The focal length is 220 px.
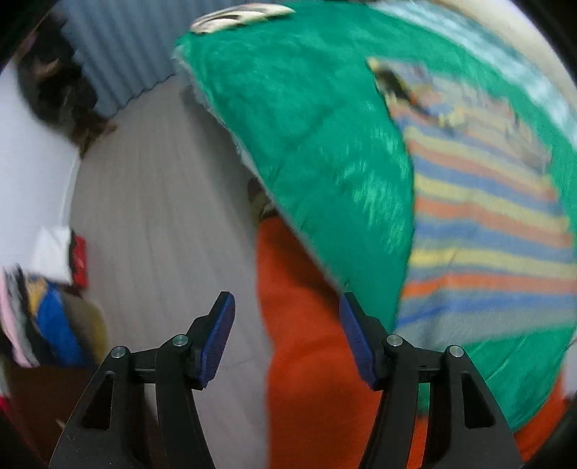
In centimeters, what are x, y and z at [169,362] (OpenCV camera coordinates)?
(-4.0, 4.2, 6.1)

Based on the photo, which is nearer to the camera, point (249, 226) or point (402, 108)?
point (402, 108)

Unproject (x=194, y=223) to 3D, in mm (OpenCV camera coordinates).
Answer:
(-319, -57, 731)

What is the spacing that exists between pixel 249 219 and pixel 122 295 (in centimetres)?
57.0

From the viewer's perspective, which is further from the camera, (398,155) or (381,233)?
(398,155)

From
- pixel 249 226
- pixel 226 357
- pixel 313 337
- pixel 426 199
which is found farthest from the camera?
pixel 249 226

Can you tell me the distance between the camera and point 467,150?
0.220 m

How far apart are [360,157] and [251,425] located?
0.696m

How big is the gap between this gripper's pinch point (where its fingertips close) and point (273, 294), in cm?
21.1

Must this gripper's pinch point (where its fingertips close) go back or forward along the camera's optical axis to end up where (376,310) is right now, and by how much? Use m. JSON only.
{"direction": "forward", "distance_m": 0.040}

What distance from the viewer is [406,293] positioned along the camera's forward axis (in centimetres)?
16.4

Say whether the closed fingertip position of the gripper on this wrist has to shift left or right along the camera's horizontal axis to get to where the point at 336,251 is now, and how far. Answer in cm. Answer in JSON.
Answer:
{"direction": "right", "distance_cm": 4.6}

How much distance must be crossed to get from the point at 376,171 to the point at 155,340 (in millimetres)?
753

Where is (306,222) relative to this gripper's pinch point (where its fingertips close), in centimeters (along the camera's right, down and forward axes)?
(2.0, -5.2, 9.2)

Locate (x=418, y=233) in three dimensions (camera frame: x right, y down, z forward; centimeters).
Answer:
(12.2, -0.6, 18.2)

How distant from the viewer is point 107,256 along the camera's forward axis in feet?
2.411

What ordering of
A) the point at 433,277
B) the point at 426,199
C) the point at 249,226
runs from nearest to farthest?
the point at 433,277
the point at 426,199
the point at 249,226

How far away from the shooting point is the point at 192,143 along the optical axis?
0.914 metres

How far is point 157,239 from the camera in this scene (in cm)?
72.9

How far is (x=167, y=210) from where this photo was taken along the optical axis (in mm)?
775

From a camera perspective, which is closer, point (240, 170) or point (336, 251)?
point (336, 251)

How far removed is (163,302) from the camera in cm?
63.2

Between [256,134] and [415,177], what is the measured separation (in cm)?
20.4

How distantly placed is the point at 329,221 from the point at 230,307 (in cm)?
13.4

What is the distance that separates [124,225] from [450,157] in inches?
42.30

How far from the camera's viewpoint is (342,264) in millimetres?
195

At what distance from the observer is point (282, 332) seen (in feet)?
0.861
